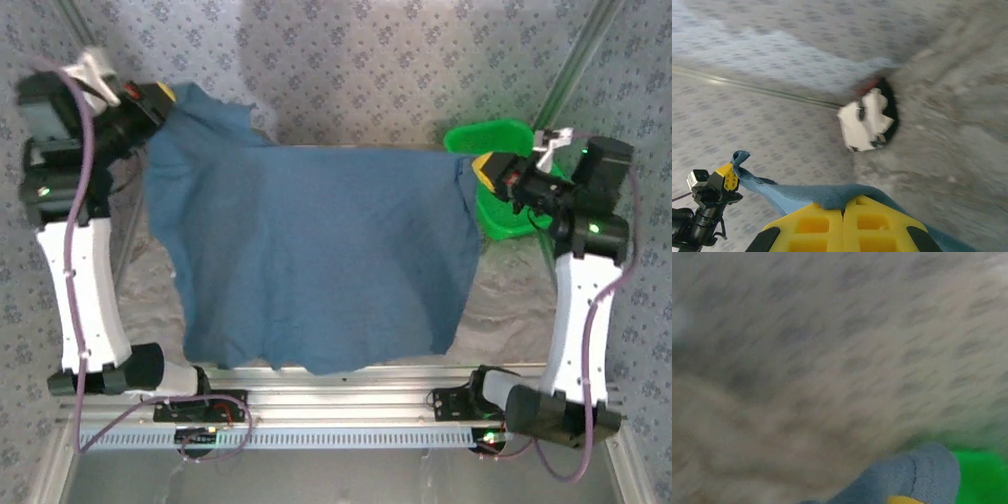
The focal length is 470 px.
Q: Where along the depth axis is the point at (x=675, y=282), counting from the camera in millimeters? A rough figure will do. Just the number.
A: 558
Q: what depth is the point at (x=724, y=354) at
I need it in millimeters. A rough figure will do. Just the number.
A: 668
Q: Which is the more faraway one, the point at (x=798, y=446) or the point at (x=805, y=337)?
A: point at (x=798, y=446)
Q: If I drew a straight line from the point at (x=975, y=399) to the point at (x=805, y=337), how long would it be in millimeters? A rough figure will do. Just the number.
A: 337
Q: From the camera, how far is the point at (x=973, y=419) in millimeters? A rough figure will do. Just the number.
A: 858
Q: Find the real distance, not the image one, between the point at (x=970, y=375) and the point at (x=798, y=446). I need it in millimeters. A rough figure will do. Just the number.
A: 305
